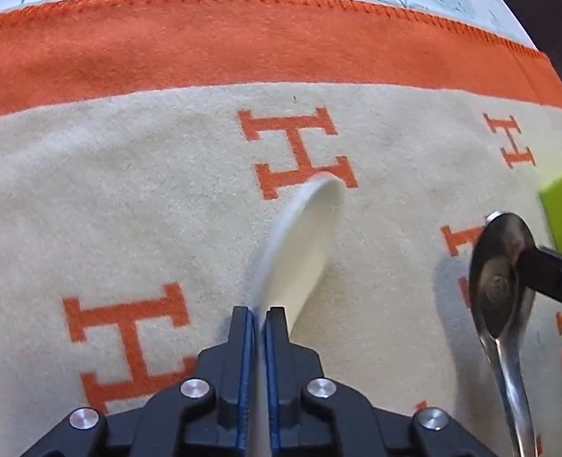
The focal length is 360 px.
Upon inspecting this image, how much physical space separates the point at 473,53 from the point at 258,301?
0.259 m

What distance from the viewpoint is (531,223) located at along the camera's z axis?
19.9 centimetres

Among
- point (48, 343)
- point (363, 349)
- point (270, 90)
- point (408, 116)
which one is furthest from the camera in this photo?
point (408, 116)

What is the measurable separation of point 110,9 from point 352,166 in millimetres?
152

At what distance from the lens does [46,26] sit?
13.8cm

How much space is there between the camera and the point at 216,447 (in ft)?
0.215

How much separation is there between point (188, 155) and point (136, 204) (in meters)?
0.030

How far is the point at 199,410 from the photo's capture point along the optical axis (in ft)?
0.243

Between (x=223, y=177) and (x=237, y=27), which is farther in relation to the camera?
(x=237, y=27)

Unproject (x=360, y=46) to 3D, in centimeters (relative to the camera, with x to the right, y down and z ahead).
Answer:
(4.9, -10.8, 19.4)

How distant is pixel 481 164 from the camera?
196 millimetres

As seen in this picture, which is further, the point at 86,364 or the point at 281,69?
the point at 281,69

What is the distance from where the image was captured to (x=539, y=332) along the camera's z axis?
6.94 inches

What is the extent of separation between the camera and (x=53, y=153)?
124 millimetres

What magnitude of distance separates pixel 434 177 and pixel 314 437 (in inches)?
5.93

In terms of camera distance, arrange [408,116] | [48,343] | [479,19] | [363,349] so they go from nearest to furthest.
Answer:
[48,343], [363,349], [408,116], [479,19]

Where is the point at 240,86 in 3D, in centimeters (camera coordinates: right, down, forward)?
(-1.8, -6.6, 15.9)

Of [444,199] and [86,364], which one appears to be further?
[444,199]

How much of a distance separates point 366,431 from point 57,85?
173mm

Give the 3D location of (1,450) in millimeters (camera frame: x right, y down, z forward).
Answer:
(-102, 85, 85)

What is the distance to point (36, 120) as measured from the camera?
0.125 metres

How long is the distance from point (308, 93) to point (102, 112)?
3.82 inches

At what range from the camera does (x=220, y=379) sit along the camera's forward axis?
0.281ft
